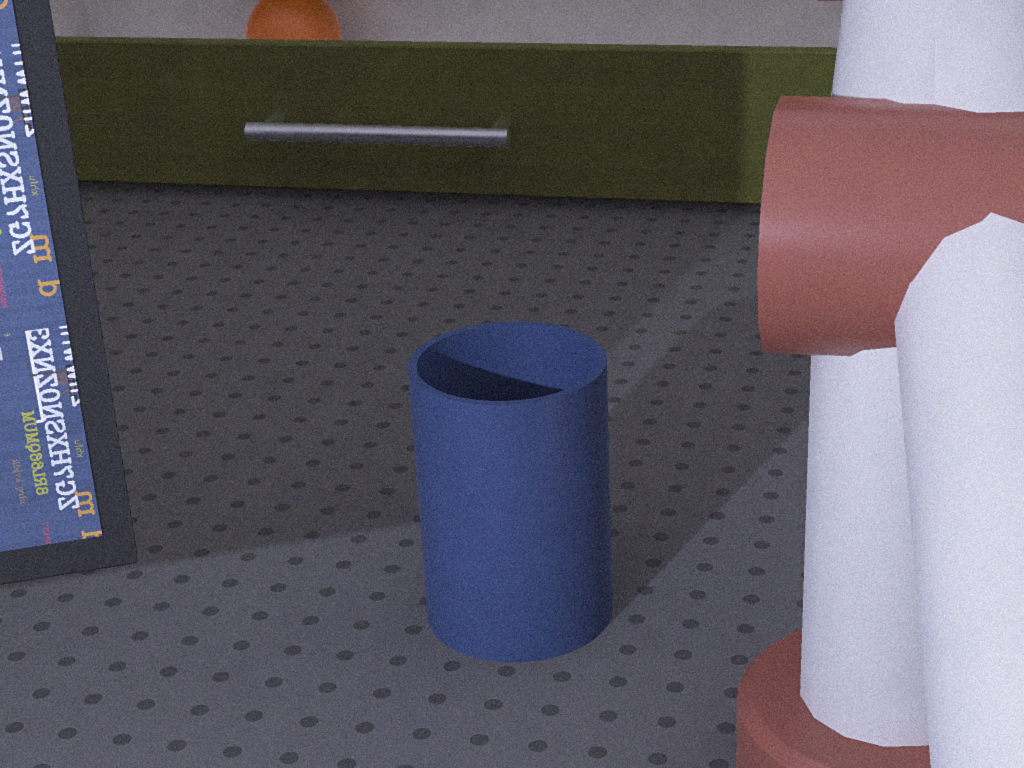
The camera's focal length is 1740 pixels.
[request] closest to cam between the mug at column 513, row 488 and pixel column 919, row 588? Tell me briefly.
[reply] Pixel column 919, row 588, I think.
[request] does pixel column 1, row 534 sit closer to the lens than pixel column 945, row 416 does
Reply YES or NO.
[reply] NO.
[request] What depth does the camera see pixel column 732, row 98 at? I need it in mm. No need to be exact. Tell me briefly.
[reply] That's 1006 millimetres.
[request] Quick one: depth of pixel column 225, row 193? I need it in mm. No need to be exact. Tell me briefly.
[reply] Around 1113 millimetres.
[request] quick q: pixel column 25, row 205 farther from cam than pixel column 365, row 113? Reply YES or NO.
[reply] NO.
